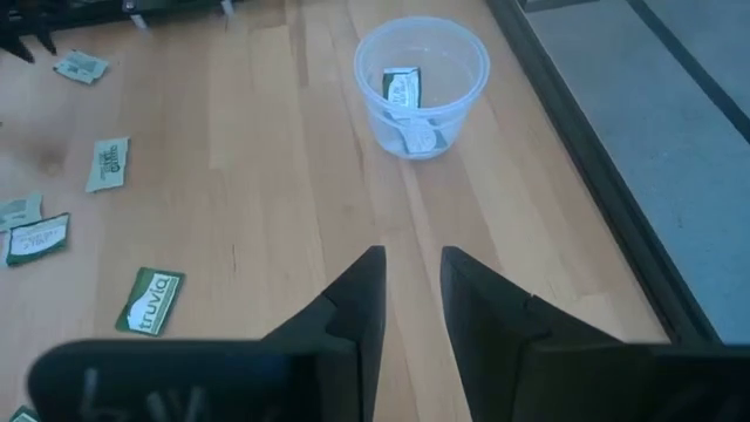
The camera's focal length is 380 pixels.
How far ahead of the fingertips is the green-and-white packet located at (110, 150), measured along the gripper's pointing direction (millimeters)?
275 mm
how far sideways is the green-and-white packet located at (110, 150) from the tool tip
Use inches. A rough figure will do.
11 in left
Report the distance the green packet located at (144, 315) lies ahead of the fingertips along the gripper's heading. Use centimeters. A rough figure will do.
15 cm
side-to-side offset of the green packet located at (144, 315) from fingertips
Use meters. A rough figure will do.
0.19 m left
